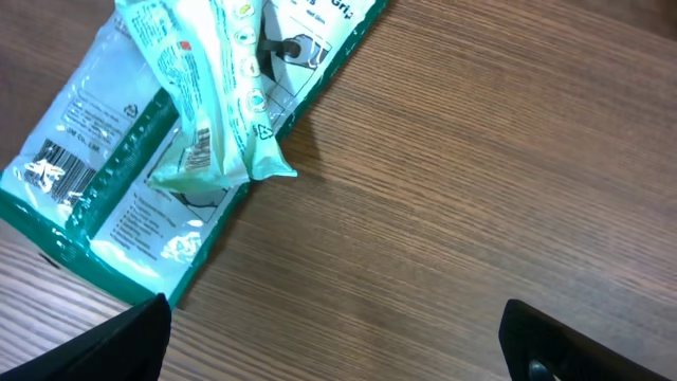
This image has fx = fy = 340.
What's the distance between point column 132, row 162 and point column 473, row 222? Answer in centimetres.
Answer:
21.8
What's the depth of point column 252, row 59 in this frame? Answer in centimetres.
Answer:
18.9
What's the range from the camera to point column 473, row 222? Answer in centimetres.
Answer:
21.7
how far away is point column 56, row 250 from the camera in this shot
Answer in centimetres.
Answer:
21.3
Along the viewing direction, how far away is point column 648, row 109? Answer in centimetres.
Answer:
21.2
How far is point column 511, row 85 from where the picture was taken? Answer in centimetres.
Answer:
21.5
